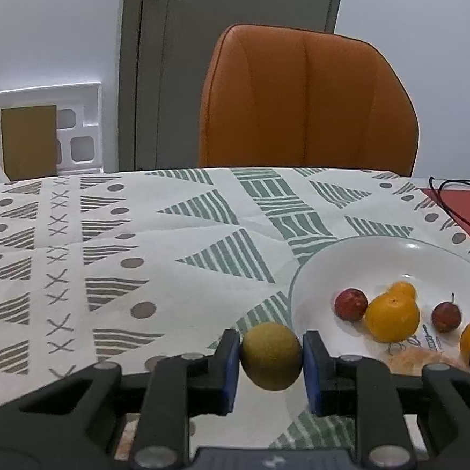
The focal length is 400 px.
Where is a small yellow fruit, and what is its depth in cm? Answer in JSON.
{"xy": [391, 317], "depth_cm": 26.7}
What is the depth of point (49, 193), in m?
0.38
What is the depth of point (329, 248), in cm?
31.0
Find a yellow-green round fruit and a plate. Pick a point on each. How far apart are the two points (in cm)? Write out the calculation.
Yellow-green round fruit: at (270, 346), depth ≈ 13.4 cm
Plate: at (368, 263), depth ≈ 32.4 cm
Difference across the image ≈ 8.2 cm
Depth difference = 32.4 - 13.4 = 19.0 cm
Distance = sqrt(difference across the image^2 + depth difference^2) = sqrt(8.2^2 + 19.0^2) = 20.7 cm
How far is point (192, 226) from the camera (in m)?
0.37
